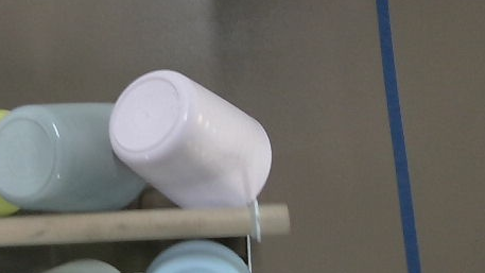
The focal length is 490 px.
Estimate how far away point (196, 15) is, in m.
0.440
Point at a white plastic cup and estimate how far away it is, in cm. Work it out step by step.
Location: (198, 149)
Edge pixels: (119, 97), (259, 191)
Size in the image = √((259 - 119)² + (191 - 97)²) = 169 px
Real size ≈ 9.7 cm
Distance = focal length × real size / size in the image = 490 × 9.7 / 169 = 28.1 cm
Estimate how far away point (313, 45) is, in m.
0.424
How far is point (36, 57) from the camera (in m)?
0.448
